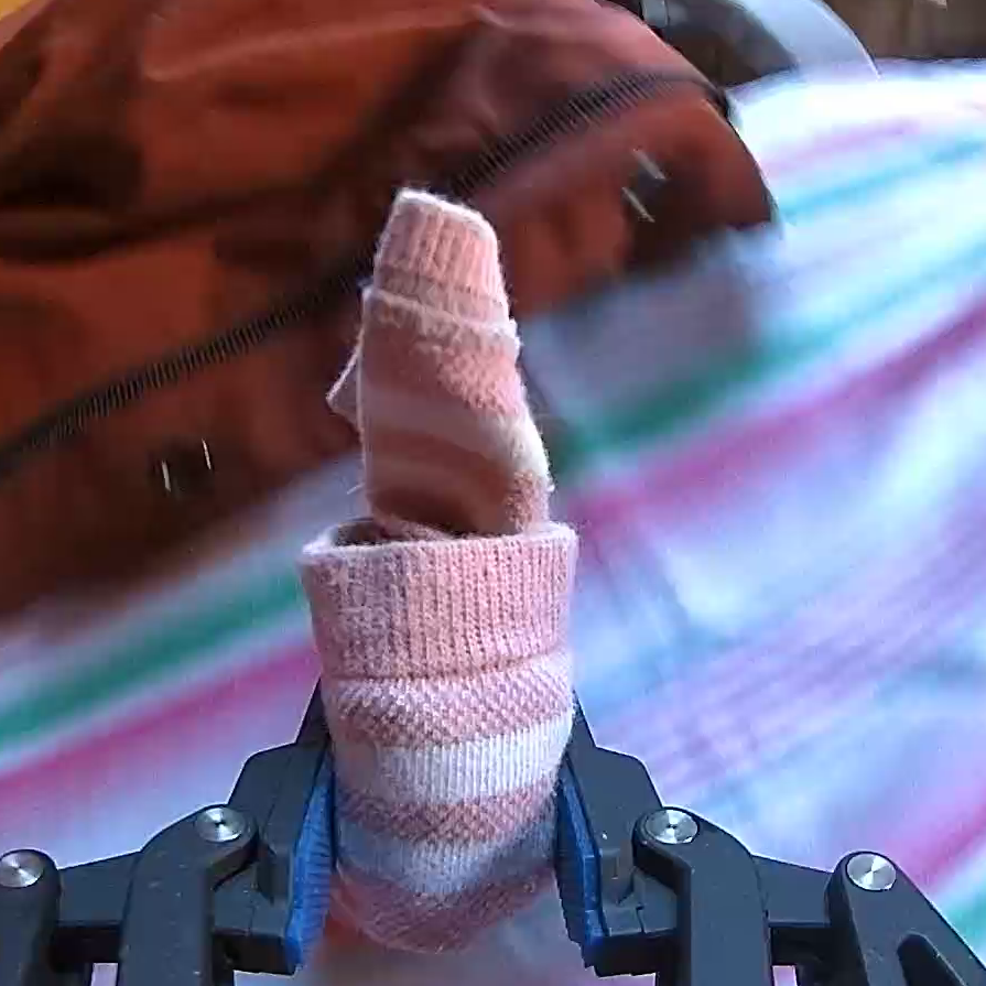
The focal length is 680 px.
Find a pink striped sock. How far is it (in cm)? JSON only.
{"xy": [445, 607], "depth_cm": 8.3}
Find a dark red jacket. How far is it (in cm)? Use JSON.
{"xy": [115, 244], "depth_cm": 14.4}
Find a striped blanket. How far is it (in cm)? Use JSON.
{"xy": [831, 519], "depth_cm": 12.7}
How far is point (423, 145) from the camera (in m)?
0.142
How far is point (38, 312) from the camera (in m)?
0.145
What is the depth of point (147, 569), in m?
0.161
